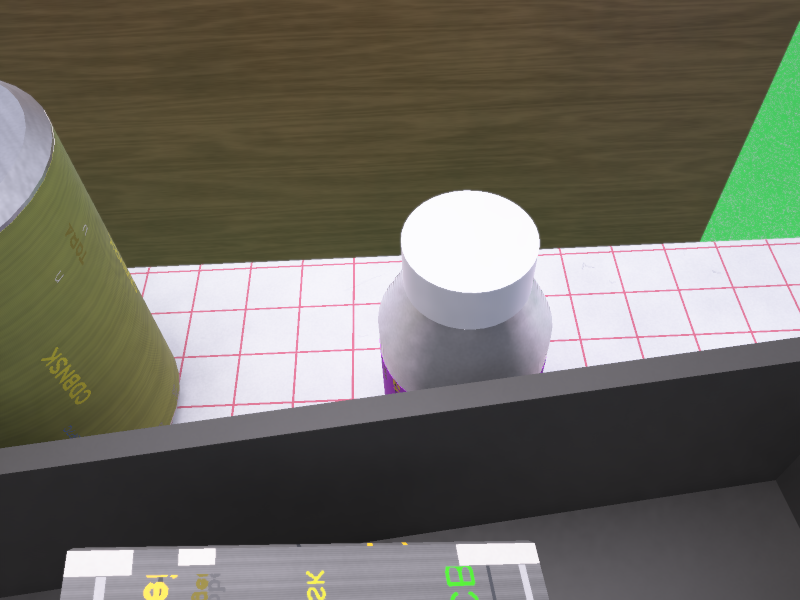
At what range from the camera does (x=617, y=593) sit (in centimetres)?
19.3

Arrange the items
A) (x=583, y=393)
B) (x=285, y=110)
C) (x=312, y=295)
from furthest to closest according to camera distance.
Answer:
1. (x=285, y=110)
2. (x=312, y=295)
3. (x=583, y=393)

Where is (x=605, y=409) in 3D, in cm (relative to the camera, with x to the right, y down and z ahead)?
(4.6, 2.5, 15.8)

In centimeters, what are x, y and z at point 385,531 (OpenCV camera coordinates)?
(-0.4, 6.6, 19.9)

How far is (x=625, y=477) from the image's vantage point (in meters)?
0.192

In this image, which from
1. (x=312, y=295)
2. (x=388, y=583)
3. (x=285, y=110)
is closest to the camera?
(x=388, y=583)

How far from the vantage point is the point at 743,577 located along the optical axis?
0.194 metres

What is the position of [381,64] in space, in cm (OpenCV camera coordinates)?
(-1.6, -20.2, 60.4)

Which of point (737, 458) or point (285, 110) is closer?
point (737, 458)

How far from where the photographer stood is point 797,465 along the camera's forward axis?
199mm

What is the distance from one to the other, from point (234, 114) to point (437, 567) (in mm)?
575

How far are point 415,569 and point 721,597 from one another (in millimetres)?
109

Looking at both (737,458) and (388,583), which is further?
(737,458)

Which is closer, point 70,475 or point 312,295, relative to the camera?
point 70,475

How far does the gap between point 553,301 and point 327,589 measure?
0.160m

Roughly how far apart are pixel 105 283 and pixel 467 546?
11.2cm

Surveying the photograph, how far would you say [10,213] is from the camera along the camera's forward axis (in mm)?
143

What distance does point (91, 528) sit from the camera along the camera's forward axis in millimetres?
169

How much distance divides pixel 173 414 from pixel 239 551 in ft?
0.383

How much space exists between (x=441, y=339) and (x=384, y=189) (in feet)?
1.889

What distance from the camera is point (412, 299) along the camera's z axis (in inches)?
6.18

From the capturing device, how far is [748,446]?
0.613 feet

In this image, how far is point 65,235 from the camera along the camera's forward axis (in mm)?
161
